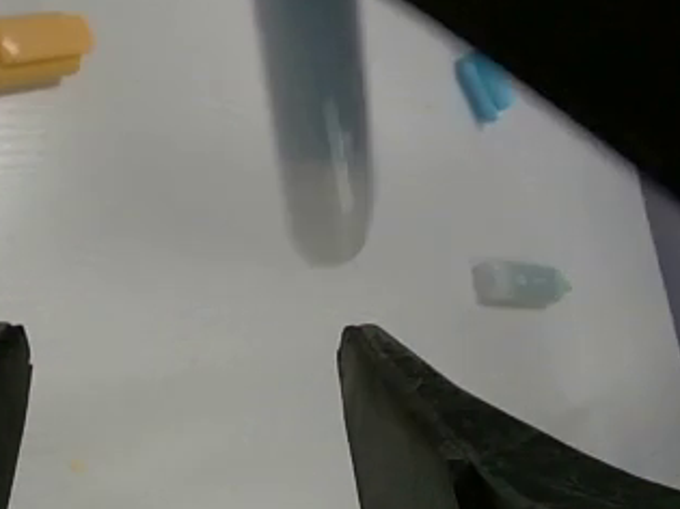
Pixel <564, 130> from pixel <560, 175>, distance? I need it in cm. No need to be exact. The distance is about 4cm.
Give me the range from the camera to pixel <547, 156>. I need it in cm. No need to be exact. Roughly 61cm.
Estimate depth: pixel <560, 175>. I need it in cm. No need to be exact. About 62cm from the camera.
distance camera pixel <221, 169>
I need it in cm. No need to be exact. 36cm.
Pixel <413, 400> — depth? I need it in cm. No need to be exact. Pixel <413, 400> sits about 11cm away.
